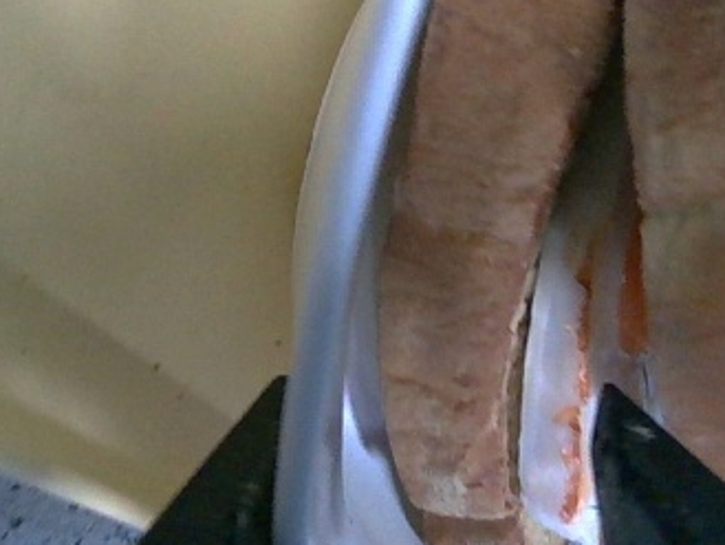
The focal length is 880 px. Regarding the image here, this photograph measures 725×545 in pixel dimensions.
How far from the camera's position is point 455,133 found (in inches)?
3.38

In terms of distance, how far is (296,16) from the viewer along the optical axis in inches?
5.18

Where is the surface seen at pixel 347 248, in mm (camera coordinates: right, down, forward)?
(-1, -2, 75)

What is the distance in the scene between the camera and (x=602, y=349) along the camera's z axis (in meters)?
0.110

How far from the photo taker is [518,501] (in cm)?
12.3

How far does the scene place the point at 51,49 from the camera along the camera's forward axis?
9.9 cm

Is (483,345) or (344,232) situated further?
(483,345)

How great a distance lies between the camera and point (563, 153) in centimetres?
8.6

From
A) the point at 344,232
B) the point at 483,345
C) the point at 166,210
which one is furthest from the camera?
the point at 166,210

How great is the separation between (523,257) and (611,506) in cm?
2.9

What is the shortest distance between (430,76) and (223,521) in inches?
1.76

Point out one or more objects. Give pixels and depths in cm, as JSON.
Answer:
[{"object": "plate", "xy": [353, 215], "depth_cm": 7.6}]

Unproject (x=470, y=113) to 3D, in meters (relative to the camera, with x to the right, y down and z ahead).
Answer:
(0.010, -0.015, 0.085)

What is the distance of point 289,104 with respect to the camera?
0.445ft

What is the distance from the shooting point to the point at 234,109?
126mm

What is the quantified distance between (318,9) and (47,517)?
0.084 meters

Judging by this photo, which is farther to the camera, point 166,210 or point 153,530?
point 166,210

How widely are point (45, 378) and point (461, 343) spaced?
0.165ft
